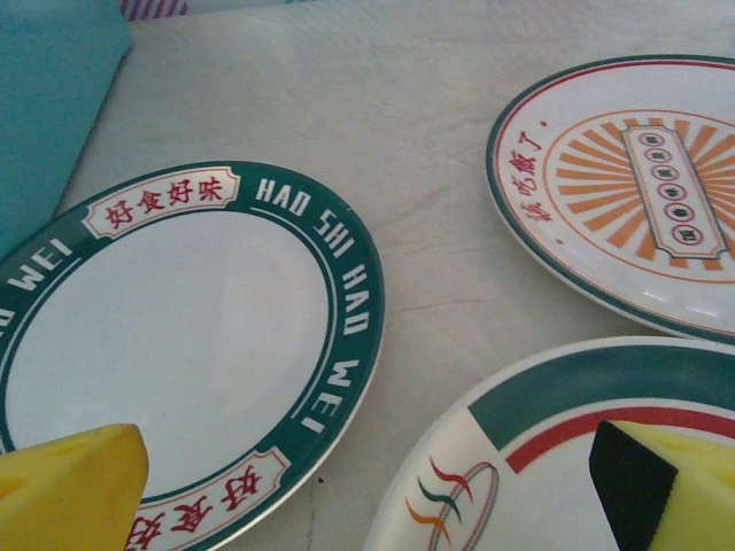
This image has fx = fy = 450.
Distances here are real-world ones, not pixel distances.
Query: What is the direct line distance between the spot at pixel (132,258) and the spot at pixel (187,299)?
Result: roughly 0.044 m
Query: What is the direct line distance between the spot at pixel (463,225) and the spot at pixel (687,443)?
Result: roughly 0.143 m
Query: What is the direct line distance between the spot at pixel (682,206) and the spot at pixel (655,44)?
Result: roughly 0.150 m
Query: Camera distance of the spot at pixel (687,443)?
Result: About 0.078 m from the camera.
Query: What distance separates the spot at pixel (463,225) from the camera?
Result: It's about 0.210 m away.
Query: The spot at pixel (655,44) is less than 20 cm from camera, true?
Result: no
